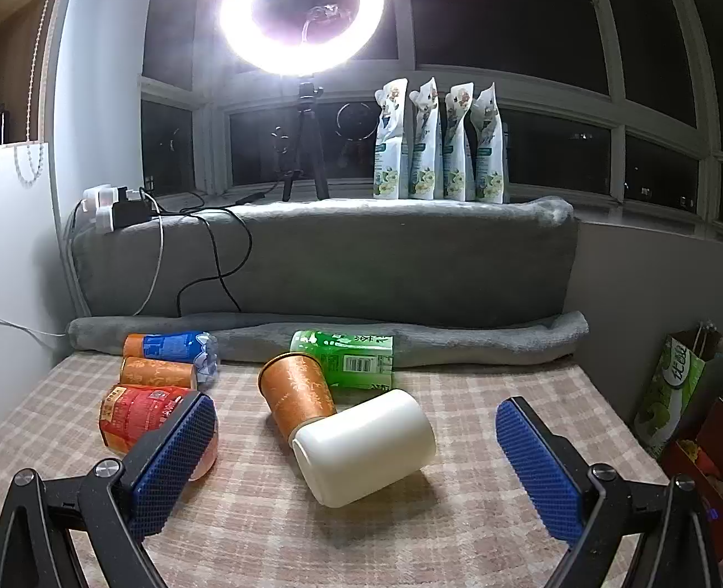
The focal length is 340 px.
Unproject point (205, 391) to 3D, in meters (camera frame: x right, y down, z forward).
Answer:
(-0.194, 0.121, 0.382)

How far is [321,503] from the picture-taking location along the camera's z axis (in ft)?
0.731

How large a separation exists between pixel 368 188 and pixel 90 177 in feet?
2.892

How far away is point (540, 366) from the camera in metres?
0.403

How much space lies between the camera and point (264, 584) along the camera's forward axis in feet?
0.535

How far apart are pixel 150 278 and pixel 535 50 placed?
4.689ft

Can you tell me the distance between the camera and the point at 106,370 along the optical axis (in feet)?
1.329

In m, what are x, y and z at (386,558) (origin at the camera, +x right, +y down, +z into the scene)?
(0.019, 0.185, 0.187)

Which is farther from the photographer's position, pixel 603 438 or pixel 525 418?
pixel 603 438

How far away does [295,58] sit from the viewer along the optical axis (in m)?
0.442

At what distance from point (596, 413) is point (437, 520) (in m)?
0.227

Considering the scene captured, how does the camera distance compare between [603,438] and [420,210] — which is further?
[420,210]

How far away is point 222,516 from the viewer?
21.7 cm

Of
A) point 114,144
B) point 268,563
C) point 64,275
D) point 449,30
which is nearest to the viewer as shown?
point 268,563

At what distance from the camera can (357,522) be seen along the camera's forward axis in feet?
0.721

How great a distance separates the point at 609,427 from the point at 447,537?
0.223 m

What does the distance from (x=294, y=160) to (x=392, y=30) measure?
0.871 m

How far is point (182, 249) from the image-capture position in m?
0.449

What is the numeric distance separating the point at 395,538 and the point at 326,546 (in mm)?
51

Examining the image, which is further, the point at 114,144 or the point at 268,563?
the point at 114,144

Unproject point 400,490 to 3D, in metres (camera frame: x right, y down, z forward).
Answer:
(0.033, 0.162, 0.250)

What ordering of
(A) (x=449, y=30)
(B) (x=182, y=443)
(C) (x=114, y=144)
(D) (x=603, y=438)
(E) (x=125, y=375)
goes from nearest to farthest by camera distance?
(B) (x=182, y=443) → (D) (x=603, y=438) → (E) (x=125, y=375) → (C) (x=114, y=144) → (A) (x=449, y=30)

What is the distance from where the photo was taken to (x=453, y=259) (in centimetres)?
43.7
